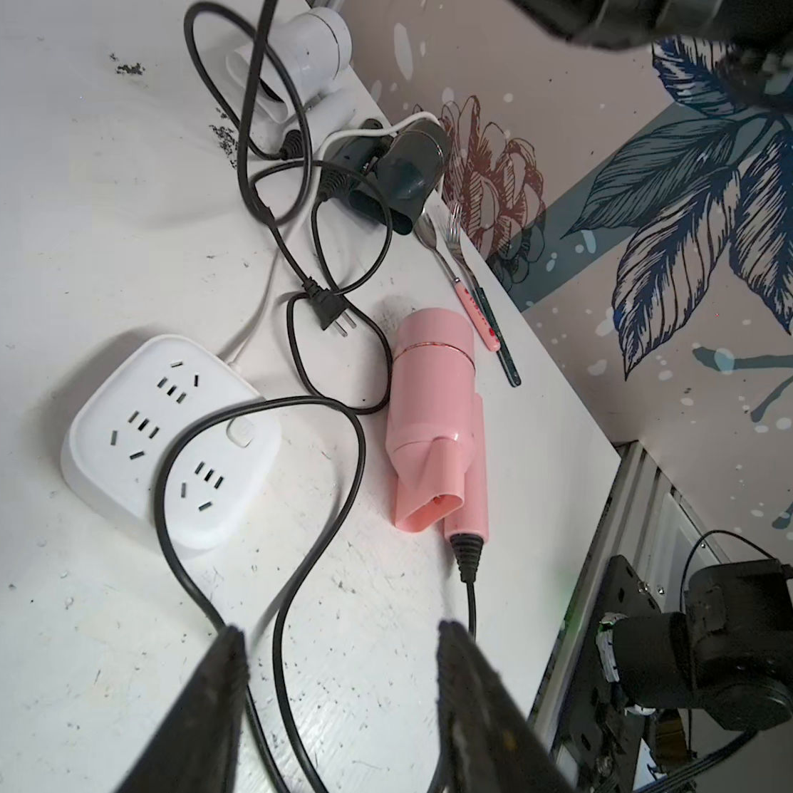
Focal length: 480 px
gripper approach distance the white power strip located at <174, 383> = 17.3 cm
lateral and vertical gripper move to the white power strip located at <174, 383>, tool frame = 9.2 cm left, 3.8 cm down
